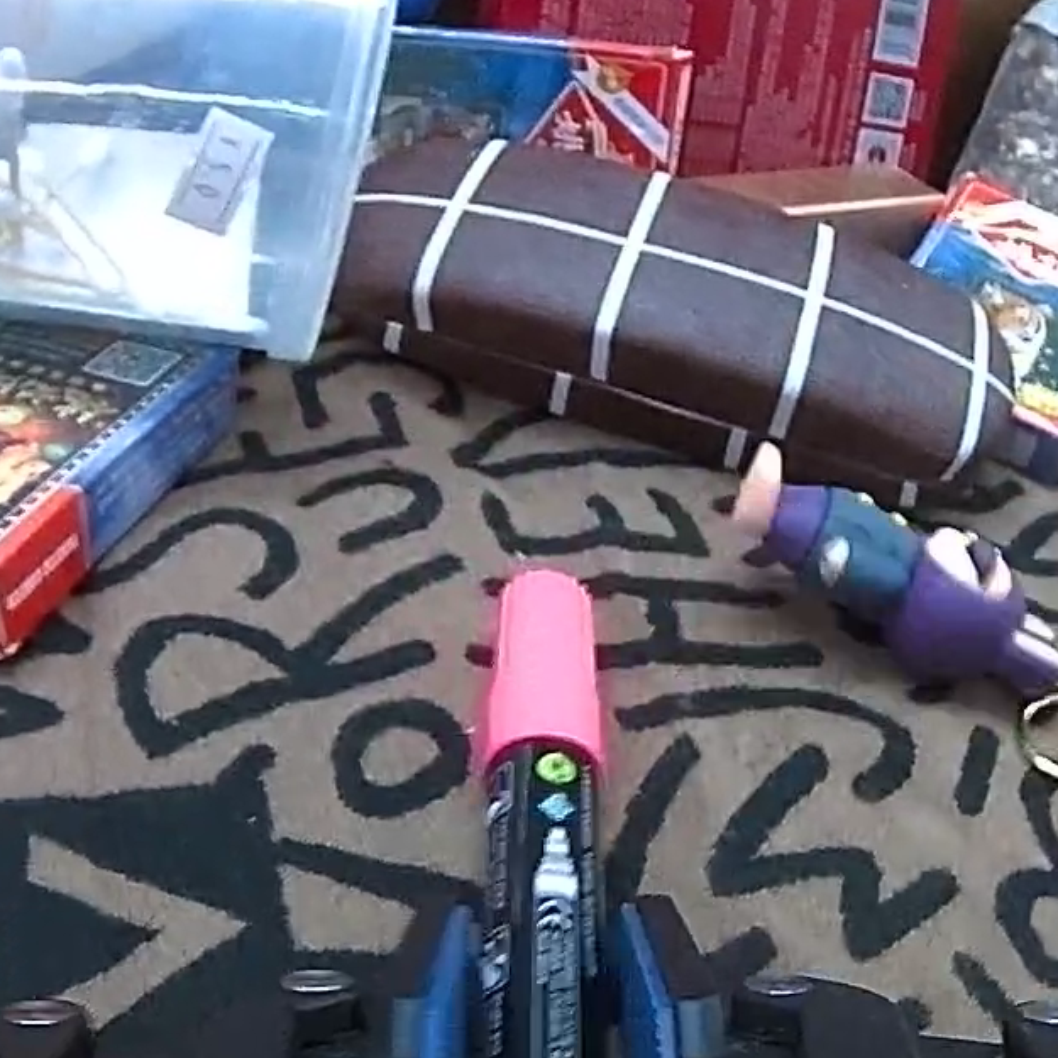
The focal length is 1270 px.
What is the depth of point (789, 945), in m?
0.176
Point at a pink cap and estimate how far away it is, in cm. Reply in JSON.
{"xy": [547, 657], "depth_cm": 18.7}
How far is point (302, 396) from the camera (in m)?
0.273
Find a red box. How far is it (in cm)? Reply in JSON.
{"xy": [820, 31], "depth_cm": 32.4}
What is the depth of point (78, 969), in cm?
16.0
